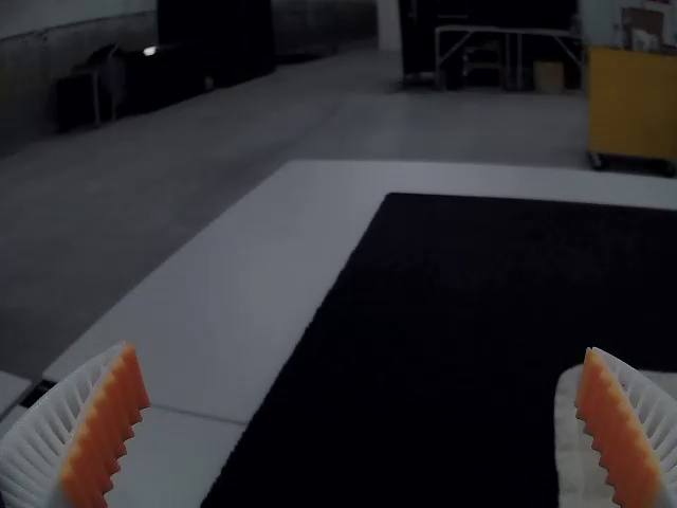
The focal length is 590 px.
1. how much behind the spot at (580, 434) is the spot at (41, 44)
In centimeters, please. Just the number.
404
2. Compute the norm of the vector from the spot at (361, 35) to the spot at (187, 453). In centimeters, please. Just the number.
876
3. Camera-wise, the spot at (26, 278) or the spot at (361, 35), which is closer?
spot at (26, 278)
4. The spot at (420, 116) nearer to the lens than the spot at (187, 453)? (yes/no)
no
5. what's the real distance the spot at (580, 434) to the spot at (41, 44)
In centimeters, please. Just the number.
568
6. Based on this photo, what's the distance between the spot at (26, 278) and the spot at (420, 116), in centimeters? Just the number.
360
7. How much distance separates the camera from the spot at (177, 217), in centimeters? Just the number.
306
